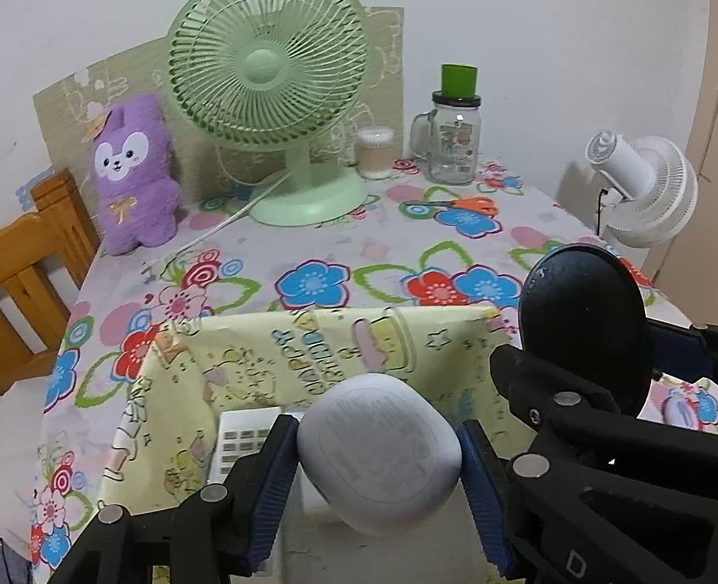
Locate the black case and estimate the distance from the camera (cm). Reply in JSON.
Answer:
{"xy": [585, 320], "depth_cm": 11.4}

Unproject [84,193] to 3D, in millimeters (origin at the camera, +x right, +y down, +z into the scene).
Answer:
(-447, -173, 455)

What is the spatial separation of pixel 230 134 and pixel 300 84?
0.305 feet

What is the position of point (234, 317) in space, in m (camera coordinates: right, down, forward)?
(-0.069, 0.013, 0.194)

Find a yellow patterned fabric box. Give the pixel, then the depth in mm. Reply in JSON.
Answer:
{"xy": [312, 355], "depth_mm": 203}

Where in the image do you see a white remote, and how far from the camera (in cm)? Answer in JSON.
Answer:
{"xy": [241, 438], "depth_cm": 20.8}

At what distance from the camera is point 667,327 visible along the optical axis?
97mm

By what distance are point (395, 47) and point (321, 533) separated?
0.634 metres

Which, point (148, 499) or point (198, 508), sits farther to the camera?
point (148, 499)

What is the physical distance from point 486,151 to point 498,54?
0.693ft

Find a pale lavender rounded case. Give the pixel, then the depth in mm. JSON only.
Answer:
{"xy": [377, 456], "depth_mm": 95}

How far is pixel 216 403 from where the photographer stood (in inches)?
8.96

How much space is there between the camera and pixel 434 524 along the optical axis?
181mm

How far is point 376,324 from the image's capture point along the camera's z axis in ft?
0.625

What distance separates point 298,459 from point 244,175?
541 mm

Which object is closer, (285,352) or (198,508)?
(198,508)

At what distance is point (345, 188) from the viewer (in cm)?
48.8

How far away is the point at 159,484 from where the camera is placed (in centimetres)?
14.8

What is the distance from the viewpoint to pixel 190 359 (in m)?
0.202

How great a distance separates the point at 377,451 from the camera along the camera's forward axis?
9.6 centimetres

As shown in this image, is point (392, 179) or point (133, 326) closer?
point (133, 326)
